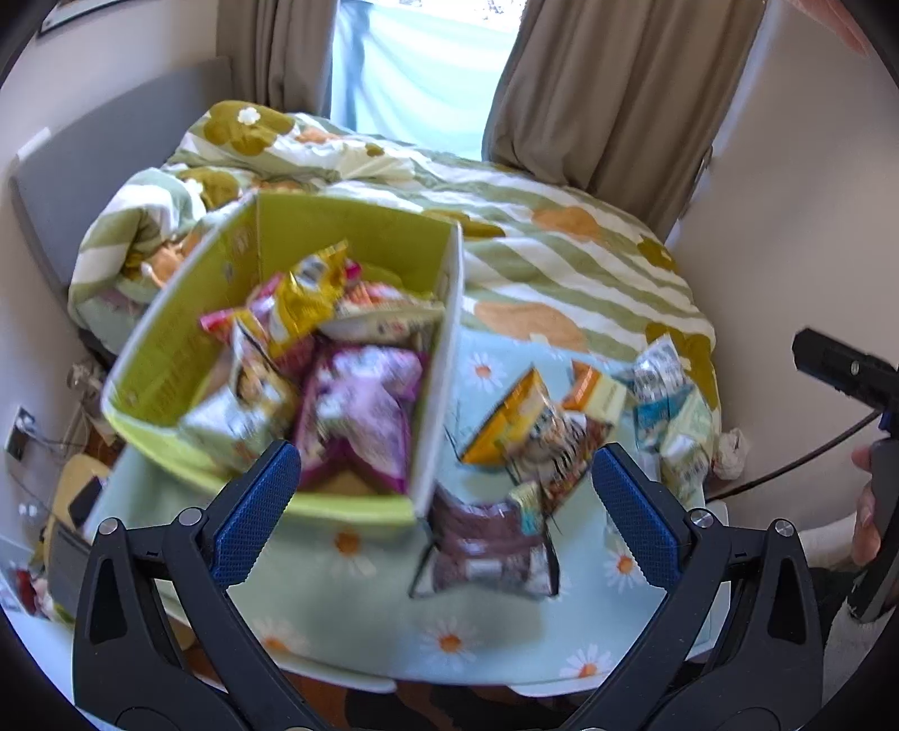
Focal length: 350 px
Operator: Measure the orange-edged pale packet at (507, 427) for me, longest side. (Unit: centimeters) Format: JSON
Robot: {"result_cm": 10.1}
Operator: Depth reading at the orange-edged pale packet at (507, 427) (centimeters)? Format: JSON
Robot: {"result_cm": 30.5}
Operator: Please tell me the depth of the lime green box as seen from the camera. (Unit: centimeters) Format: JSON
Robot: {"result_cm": 23.0}
